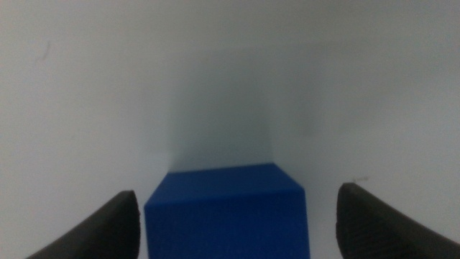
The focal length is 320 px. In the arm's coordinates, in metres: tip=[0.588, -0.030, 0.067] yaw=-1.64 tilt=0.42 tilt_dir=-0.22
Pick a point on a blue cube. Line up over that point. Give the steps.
Blue cube: at (227, 212)
Spot straight below the gripper: (243, 209)
Gap right in the image ~ -0.006 m
Gap up in the image ~ 0.003 m
Image right, in the arm's axes = (cos(yaw), sin(yaw)) = (cos(-1.64), sin(-1.64)) = (-0.069, -0.998)
Image up, in the arm's axes = (-sin(yaw), cos(yaw)) = (0.998, -0.069)
Move = gap right * image right + gap up * image up = -0.006 * (-0.069, -0.998) + 0.003 * (0.998, -0.069) = (0.003, 0.006) m
Goal = tip + move = (0.588, -0.030) + (0.003, 0.006) = (0.591, -0.024) m
Distance to move = sqrt(0.003**2 + 0.006**2) = 0.007 m
Lined up to begin with (within 0.02 m)? 0.007 < 0.02, so yes
